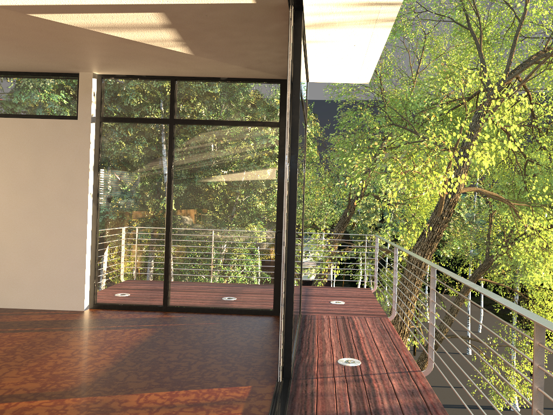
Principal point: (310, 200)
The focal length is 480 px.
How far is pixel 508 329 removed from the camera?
171ft

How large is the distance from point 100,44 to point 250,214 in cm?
216

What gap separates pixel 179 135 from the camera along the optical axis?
199 inches

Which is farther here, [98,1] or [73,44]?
[73,44]

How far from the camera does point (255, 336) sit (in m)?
4.19

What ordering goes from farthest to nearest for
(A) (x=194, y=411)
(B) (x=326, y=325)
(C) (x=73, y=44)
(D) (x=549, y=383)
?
(D) (x=549, y=383)
(B) (x=326, y=325)
(C) (x=73, y=44)
(A) (x=194, y=411)

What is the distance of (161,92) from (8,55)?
1389mm

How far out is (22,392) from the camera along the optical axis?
112 inches

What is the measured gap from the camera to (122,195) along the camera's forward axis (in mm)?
5052

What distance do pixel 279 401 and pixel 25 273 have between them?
3.53 metres

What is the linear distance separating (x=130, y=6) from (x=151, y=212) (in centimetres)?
258

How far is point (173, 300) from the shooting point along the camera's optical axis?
5033 mm

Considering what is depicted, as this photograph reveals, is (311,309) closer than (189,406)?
No

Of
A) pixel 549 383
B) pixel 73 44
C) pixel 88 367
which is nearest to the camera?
pixel 88 367

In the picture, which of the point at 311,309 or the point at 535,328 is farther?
the point at 311,309

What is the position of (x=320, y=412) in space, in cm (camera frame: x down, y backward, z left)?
(119, -268, -6)

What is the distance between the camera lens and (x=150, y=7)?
296 cm

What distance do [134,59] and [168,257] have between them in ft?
6.63

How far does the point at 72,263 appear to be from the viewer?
4945mm

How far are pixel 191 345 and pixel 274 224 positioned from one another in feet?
5.17

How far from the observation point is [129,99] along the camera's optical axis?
506 centimetres

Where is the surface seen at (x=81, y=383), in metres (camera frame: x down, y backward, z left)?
(1.16, -3.01, 1.44)

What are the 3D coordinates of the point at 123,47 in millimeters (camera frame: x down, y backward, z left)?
(-1182, -3701, 1445)
